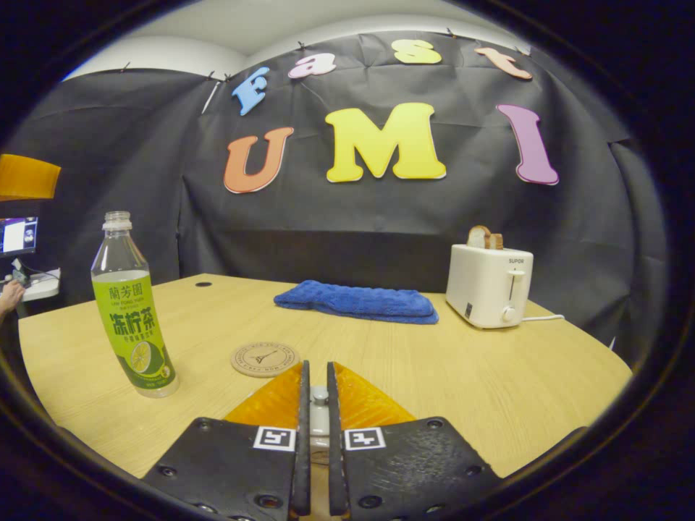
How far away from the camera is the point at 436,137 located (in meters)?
0.539

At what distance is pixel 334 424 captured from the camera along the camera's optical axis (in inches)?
2.80

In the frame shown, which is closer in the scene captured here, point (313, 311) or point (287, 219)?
point (313, 311)

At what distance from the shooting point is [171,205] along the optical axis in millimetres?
790

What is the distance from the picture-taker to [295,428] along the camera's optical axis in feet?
0.215

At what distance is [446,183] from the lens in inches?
21.34

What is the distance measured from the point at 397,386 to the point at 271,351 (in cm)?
17.6

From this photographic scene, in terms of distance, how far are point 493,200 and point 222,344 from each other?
26.90 inches

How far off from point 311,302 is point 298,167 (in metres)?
0.487

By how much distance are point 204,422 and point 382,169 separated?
0.669 metres

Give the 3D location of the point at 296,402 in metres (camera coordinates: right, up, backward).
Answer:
(-0.021, -0.075, -0.087)

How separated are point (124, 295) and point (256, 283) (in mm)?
575

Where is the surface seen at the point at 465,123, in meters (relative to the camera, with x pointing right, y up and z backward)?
(0.361, 0.448, -0.500)

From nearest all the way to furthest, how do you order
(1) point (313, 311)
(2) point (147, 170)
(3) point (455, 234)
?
(1) point (313, 311) < (3) point (455, 234) < (2) point (147, 170)

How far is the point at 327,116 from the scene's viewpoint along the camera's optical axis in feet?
2.141

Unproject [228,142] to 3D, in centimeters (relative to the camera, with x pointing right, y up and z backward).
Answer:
(-49.5, 58.8, -79.1)

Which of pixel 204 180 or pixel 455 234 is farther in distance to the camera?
pixel 204 180

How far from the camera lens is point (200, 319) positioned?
37.4 centimetres

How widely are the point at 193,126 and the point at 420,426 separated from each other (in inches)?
56.32

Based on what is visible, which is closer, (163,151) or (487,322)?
(487,322)

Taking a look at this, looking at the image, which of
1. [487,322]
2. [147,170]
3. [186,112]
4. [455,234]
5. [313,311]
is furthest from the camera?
[186,112]

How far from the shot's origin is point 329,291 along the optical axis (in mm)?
544

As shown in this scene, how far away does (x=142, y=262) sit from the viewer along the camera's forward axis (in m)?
0.154
